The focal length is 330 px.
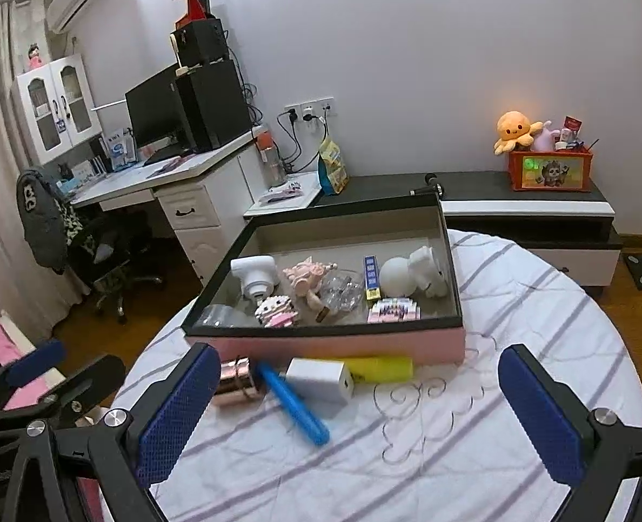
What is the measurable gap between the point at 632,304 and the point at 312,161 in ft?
5.21

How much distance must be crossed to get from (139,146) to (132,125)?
13.6cm

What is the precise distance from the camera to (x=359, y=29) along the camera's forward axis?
1.11 meters

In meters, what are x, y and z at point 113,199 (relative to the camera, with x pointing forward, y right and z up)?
(1.446, -1.072, 0.303)

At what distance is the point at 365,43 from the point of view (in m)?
1.14

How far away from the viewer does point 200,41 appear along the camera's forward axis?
1.11 meters

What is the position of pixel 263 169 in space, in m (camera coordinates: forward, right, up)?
(1.517, -0.276, 0.427)

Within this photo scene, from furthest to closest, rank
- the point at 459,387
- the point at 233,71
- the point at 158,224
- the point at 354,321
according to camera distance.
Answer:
the point at 158,224
the point at 233,71
the point at 354,321
the point at 459,387

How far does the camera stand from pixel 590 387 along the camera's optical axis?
19.5 centimetres

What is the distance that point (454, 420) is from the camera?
0.23 metres

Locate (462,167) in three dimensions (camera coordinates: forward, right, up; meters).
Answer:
(1.305, 0.605, 0.403)

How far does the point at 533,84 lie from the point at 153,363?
57.15 inches

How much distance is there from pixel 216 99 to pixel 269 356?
1287 millimetres

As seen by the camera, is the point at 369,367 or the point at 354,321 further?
the point at 354,321

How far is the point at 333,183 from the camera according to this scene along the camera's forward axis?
1.38 m

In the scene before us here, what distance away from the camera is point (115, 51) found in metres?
1.54

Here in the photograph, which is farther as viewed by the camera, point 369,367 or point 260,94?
point 260,94

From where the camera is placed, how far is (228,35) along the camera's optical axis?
129.6cm

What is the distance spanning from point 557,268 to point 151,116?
2045 mm

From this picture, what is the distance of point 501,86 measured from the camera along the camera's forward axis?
103.8cm

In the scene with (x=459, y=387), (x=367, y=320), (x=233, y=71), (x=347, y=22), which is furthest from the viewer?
(x=233, y=71)

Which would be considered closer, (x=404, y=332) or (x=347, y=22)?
(x=404, y=332)

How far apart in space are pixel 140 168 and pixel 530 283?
1973 mm
